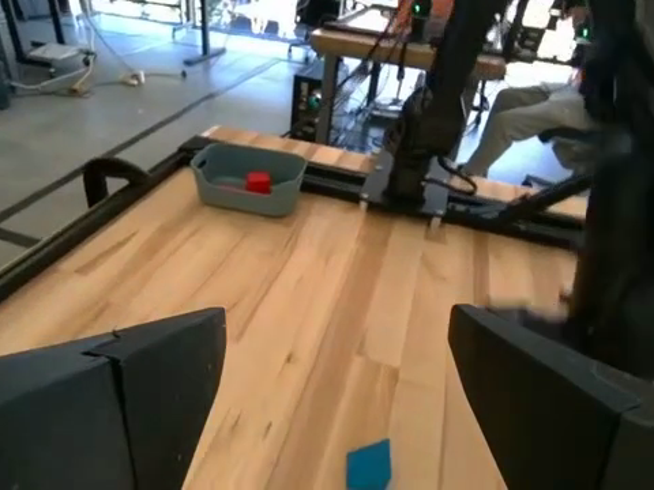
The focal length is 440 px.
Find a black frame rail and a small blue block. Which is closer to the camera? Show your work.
Black frame rail: pixel (517, 218), depth ≈ 61.9 cm
Small blue block: pixel (368, 460), depth ≈ 34.2 cm
Comparison: 34.2 < 61.9
Closer to the camera: small blue block
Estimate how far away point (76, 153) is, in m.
2.633
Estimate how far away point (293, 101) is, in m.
2.608
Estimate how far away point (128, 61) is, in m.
4.064
